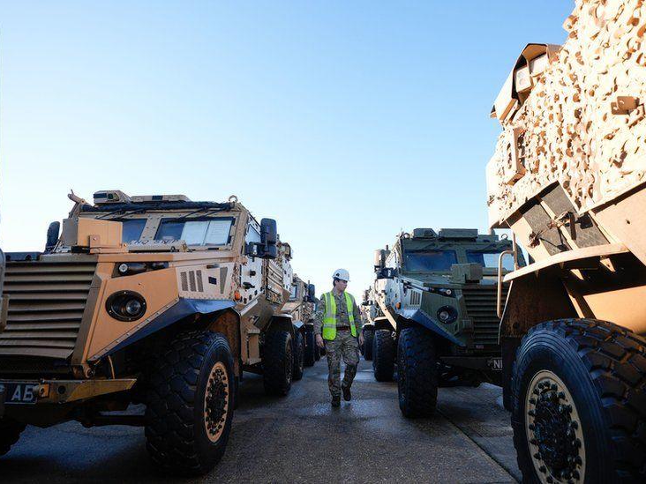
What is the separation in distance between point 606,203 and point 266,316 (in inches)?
209

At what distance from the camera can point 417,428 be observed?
4.57m

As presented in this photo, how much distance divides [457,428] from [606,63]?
3.72 meters

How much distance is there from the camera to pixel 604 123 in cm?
199

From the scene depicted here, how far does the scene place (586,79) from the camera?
7.05 feet

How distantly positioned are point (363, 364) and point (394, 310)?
22.5ft

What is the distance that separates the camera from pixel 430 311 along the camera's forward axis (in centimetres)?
531

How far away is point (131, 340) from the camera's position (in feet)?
10.2

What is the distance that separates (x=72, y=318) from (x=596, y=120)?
331 cm

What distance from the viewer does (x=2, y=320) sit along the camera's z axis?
5.63ft

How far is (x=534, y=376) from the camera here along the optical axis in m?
2.27

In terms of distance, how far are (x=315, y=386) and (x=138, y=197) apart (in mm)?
4363

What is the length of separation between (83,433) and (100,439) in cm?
40

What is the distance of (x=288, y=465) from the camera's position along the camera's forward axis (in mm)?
3550

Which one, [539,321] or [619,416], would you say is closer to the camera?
[619,416]

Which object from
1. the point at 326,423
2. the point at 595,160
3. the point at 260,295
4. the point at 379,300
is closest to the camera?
the point at 595,160

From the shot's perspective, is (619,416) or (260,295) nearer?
(619,416)

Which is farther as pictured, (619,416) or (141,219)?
(141,219)

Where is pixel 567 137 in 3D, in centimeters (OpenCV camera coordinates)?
(128, -55, 234)

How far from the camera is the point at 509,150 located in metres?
3.10

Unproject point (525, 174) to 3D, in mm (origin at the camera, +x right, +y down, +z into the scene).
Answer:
(1310, -439, 2899)

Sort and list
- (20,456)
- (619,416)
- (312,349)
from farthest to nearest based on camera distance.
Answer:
(312,349) → (20,456) → (619,416)

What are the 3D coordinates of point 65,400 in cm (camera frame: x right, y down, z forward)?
(-149, 92, 273)
